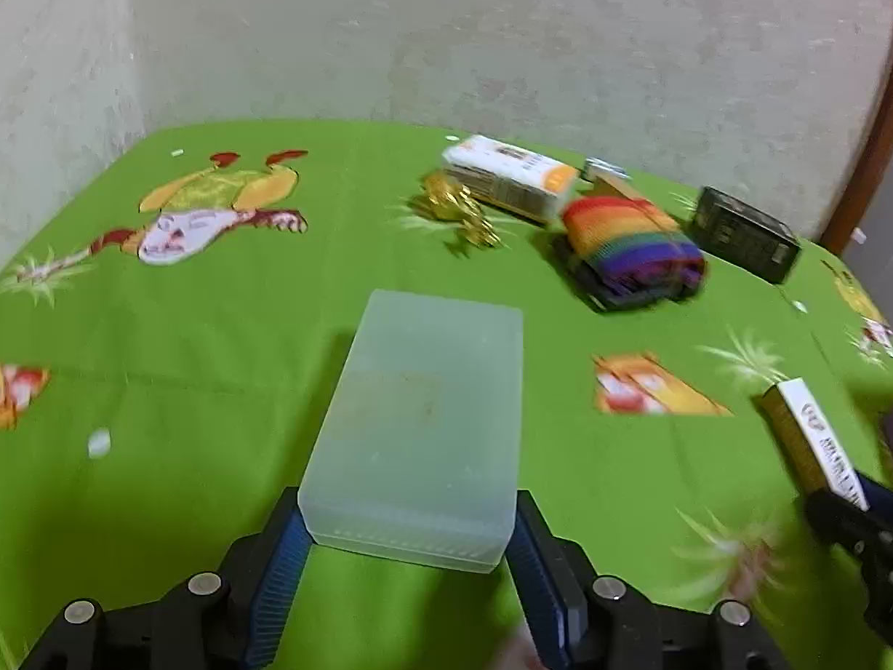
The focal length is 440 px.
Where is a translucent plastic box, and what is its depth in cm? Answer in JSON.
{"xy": [410, 473], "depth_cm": 10.1}
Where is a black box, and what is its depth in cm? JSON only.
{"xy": [733, 230], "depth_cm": 24.8}
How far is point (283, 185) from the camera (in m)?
0.258
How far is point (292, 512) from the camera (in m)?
0.099
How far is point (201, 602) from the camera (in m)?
0.067
